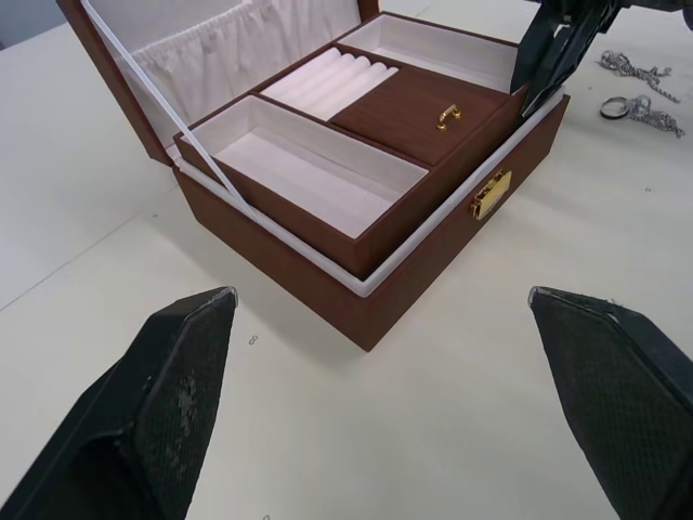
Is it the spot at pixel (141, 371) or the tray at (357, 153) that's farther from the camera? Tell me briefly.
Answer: Farther: the tray at (357, 153)
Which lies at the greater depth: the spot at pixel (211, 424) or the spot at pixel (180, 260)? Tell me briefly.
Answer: The spot at pixel (180, 260).
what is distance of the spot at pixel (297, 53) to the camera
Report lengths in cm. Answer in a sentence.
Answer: It's roughly 34.3 centimetres from the lens.
